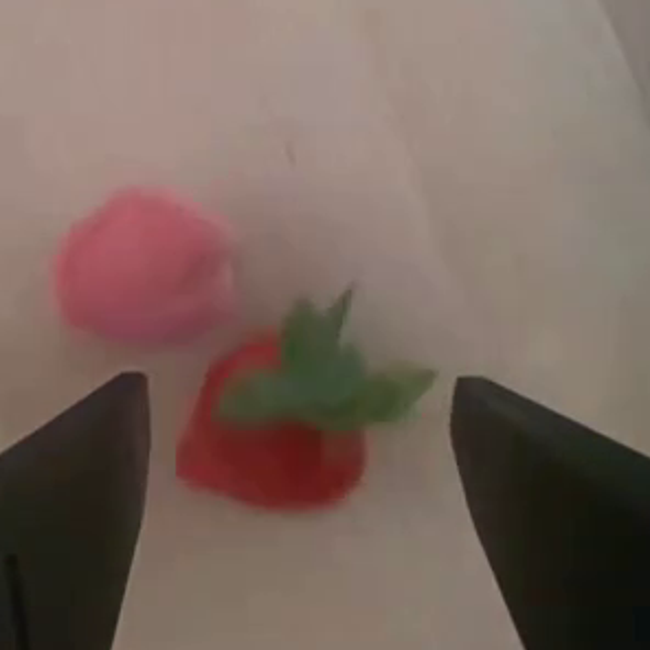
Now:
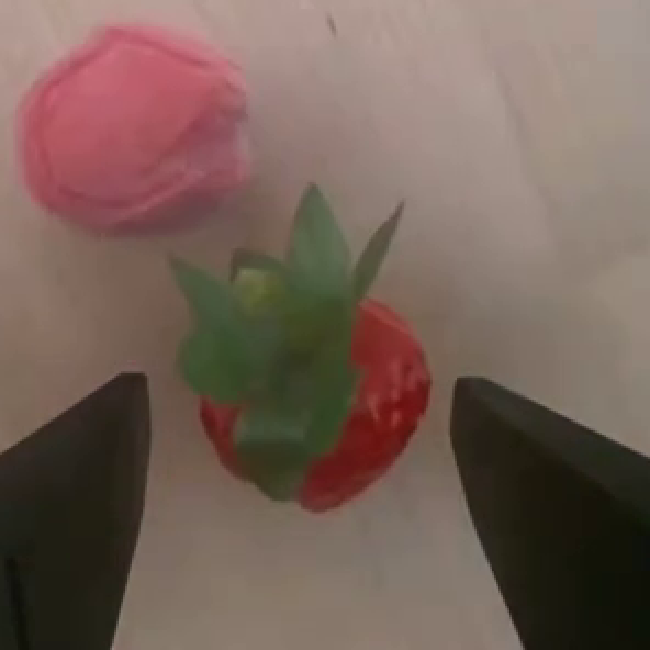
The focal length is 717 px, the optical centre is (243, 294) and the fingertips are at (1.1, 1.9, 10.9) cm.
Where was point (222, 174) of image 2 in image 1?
[213, 299]
